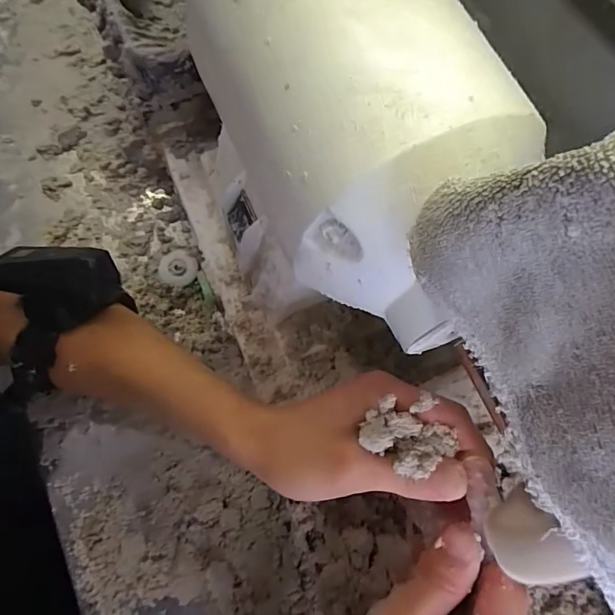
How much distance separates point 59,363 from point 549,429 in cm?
27.6

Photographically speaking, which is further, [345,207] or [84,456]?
[84,456]

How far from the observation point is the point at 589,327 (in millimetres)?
108

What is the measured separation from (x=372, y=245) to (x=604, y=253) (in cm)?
9.3

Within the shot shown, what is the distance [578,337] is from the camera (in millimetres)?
113

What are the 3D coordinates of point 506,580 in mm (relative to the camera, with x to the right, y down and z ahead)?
(84, 115, 192)

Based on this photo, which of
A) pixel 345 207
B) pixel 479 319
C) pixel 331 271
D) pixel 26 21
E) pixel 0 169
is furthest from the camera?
pixel 26 21

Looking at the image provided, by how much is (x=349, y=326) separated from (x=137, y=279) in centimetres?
20.3

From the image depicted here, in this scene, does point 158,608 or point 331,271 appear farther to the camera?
point 158,608

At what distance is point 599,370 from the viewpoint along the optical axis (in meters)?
0.109

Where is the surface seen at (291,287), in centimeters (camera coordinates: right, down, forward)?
(-0.9, -1.2, 27.2)

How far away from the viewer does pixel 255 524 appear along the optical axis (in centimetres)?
33.5

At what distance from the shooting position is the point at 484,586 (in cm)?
19.5

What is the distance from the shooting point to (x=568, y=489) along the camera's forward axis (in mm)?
128

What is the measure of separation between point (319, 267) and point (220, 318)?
0.222m

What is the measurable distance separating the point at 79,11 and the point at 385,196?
50.6cm

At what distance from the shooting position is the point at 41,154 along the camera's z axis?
444 millimetres

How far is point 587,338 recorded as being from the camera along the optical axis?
0.362 ft

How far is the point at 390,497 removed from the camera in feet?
0.954

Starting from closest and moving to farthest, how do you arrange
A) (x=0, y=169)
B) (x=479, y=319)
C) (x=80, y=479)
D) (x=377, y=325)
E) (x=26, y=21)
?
(x=479, y=319) < (x=377, y=325) < (x=80, y=479) < (x=0, y=169) < (x=26, y=21)

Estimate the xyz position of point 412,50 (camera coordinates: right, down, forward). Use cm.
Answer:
(3.9, -9.6, 17.2)

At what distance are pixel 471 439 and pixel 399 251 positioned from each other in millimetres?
96

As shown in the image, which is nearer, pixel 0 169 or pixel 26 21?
pixel 0 169
